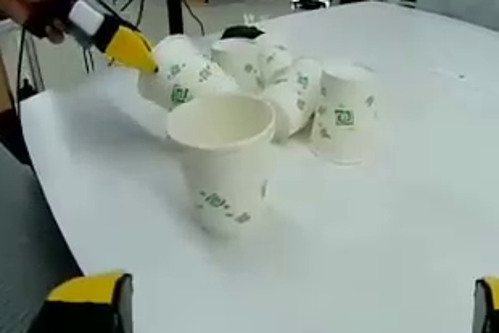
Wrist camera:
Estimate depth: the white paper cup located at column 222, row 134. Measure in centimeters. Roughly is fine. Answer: It's 25 centimeters away.
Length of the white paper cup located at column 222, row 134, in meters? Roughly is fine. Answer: Somewhere around 0.10 meters.
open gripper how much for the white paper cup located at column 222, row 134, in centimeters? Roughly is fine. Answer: 6 centimeters wide.
